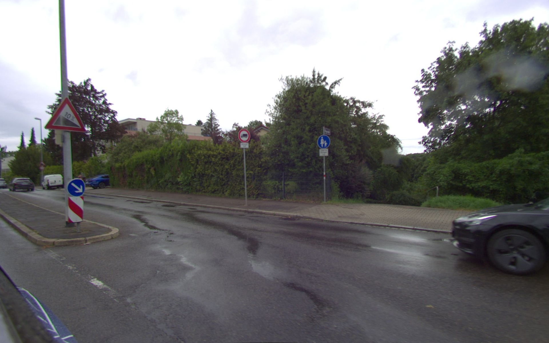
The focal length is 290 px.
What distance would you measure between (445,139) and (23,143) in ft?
293

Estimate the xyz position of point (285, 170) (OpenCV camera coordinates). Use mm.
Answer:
(877, -14, 16032)

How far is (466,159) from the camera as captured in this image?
20283 mm

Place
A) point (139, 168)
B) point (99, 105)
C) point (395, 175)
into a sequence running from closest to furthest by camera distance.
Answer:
point (139, 168) < point (395, 175) < point (99, 105)

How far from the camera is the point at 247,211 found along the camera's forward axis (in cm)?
1129

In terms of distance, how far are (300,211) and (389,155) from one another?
782 inches

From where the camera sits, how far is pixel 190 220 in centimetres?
1833

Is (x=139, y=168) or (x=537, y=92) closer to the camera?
(x=537, y=92)

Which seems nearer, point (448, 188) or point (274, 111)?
point (274, 111)

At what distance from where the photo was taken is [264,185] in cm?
1453

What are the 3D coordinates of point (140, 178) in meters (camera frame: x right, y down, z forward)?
(-10.70, 0.64, 23.45)

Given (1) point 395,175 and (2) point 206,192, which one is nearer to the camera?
(2) point 206,192

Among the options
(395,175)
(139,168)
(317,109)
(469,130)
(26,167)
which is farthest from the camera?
(26,167)

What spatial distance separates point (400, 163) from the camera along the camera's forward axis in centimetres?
2809

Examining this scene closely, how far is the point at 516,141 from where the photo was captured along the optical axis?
17.8 metres

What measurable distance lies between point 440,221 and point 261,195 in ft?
26.9

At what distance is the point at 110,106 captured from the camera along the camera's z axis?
43348 millimetres

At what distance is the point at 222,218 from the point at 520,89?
19.0 m

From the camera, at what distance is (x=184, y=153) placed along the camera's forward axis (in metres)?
18.4

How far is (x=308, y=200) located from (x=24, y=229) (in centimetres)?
1013

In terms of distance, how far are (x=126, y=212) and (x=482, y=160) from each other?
72.5 feet

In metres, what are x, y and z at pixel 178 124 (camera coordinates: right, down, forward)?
(-14.60, -7.17, 45.27)

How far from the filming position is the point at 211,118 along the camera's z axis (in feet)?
232
